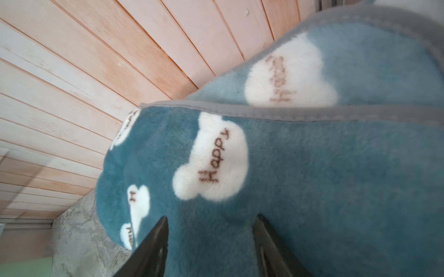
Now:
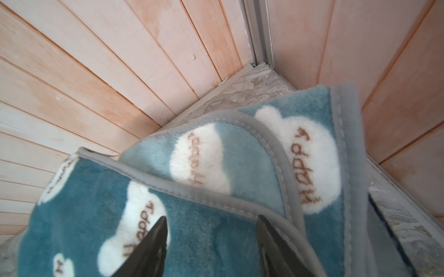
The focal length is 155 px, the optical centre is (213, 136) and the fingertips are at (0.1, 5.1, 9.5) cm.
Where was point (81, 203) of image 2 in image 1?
[151, 138]
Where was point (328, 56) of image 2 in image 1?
out of view
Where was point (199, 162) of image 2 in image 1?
[287, 78]
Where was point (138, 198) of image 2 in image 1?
[211, 127]
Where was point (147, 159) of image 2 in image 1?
[216, 94]
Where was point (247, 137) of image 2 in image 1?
[365, 30]
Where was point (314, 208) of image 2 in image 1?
out of view
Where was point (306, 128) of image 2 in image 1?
out of view
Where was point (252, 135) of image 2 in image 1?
[375, 26]
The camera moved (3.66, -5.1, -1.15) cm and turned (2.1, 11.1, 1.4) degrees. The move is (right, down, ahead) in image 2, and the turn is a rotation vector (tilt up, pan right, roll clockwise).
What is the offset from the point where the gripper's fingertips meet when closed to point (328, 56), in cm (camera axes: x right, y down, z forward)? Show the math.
In image 1: out of view, so can't triangulate
Depth ≈ 19.8 cm
Right of the camera ≈ 14.8 cm
Down from the camera ≈ -9.5 cm
Offset = (right, down, depth) − fingertips = (14.8, -9.5, 19.8) − (0.1, 5.1, 9.5) = (14.7, -14.6, 10.3) cm
Between the fingers? no
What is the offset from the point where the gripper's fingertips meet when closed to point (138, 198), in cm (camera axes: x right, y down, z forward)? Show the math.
In image 1: (211, 127)
Lens distortion: small, but non-square pixels can throw off triangulation
Depth ≈ 14.1 cm
Right of the camera ≈ -6.8 cm
Down from the camera ≈ 5.2 cm
Offset = (right, down, depth) − fingertips = (-6.8, 5.2, 14.1) − (0.1, 5.1, 9.5) = (-6.9, 0.1, 4.6) cm
Between the fingers? no
